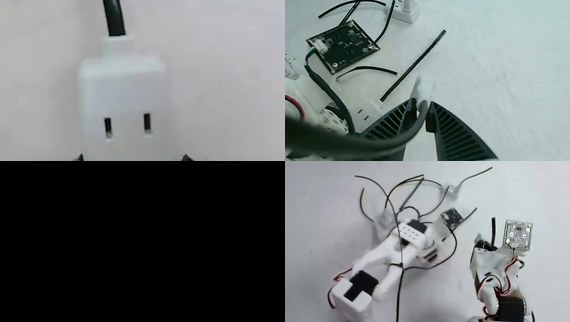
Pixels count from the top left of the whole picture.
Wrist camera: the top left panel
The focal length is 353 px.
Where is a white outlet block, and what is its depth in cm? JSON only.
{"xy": [125, 121], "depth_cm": 11.2}
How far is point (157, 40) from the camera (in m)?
0.131
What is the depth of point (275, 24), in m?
0.126
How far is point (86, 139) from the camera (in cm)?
11.5
